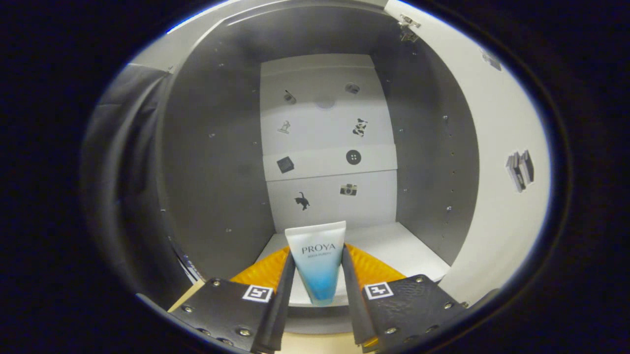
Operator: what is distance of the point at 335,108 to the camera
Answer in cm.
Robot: approximately 39.3 centimeters
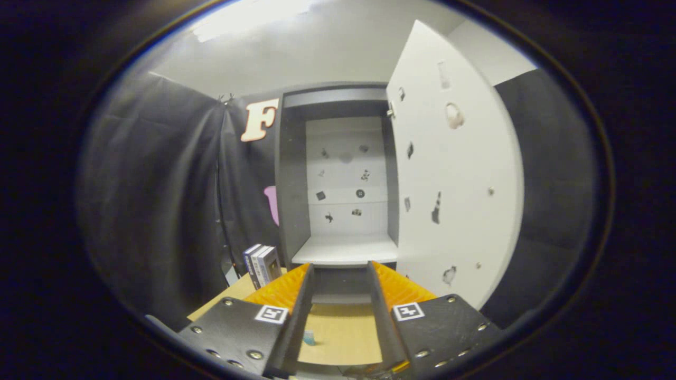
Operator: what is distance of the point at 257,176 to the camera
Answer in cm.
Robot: approximately 93.5 centimeters
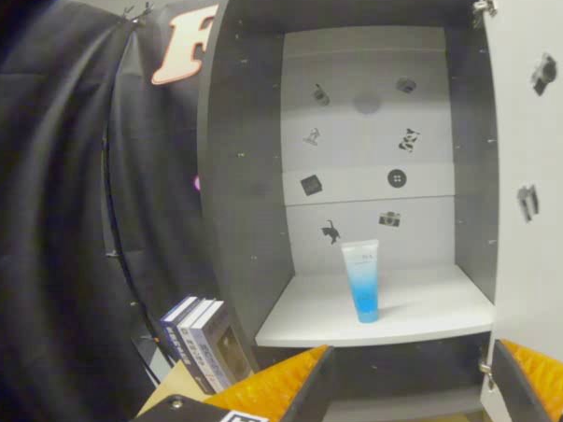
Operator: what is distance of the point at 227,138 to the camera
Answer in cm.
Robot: approximately 42.2 centimeters
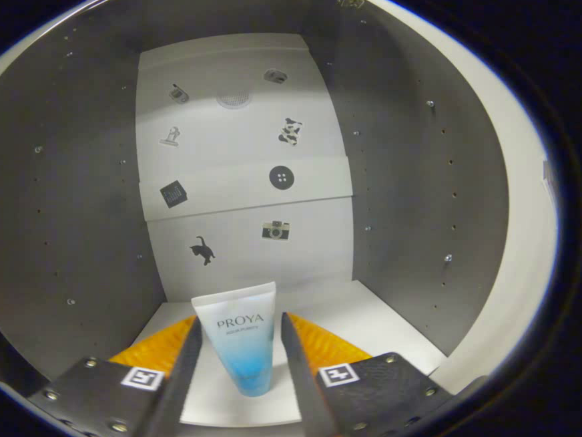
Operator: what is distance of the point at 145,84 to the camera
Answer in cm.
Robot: approximately 27.8 centimeters
